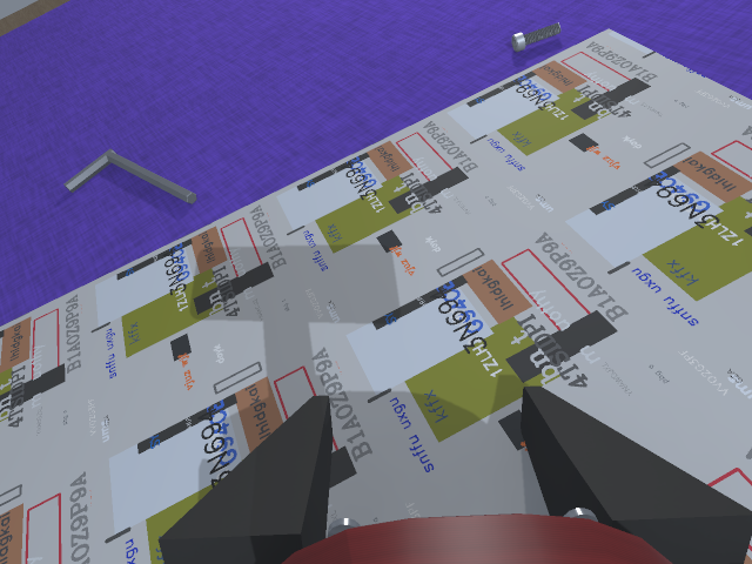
<question>Sideways, where's the sheet of paper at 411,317 compared to the fingertips in cm?</question>
<answer>Left: 0.1 cm</answer>
<question>Estimate the camera's range to the point at 583,289. Measure in cm.</question>
<answer>Roughly 16.3 cm</answer>
<question>I need to know which of the hex key and the point at 369,141 is closer to the gripper fingertips.</question>
<answer>The point at 369,141</answer>
<question>For the next grasp on the bolt, shift left or shift right?</question>
<answer>Right</answer>
